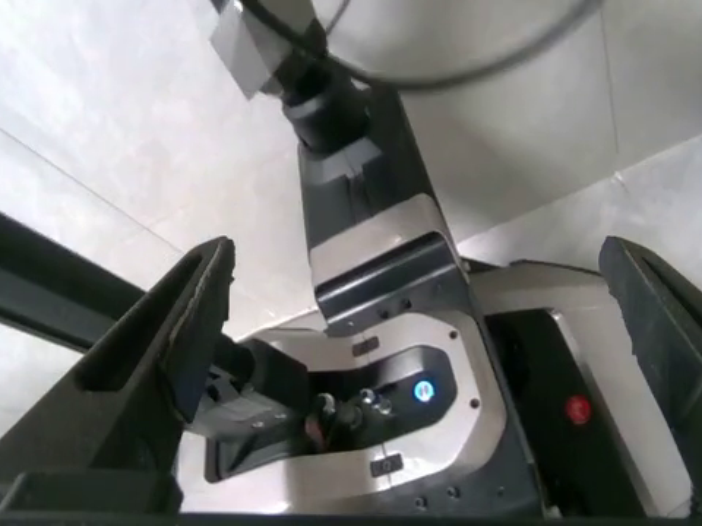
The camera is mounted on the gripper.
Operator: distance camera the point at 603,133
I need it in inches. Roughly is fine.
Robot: 31 inches
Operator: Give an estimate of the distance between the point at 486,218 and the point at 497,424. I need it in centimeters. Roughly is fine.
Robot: 63 centimeters
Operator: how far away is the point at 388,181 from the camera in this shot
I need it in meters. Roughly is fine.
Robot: 0.50 meters
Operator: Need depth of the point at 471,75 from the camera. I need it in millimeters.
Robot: 690 millimeters
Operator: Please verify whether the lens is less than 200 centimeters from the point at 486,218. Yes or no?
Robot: yes
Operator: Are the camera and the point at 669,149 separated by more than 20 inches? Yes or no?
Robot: yes
